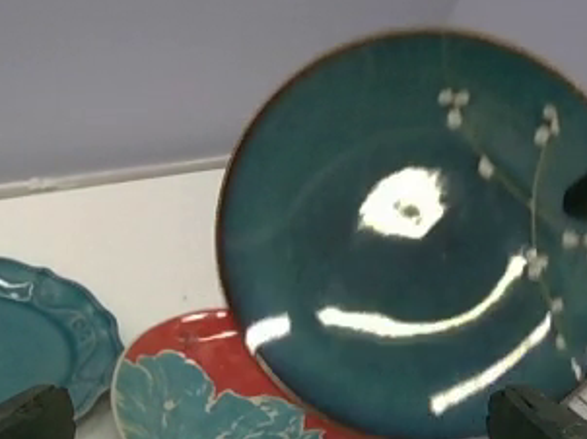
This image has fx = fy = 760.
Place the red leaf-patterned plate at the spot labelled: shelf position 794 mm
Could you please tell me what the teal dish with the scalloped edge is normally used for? Serving or holding food
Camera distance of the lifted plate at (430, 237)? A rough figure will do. Around 398 mm
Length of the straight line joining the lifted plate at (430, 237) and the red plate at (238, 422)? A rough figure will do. Around 247 mm
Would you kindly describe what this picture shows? A large glossy dark teal plate with a white-budded branch design is tilted above a white surface, with a red plate with teal leaves and a scalloped teal plate nearby.
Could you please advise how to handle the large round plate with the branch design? Grip the rim gently; avoid knocks
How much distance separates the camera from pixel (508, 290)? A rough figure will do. Around 388 mm
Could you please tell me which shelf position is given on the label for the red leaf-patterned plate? 794 mm
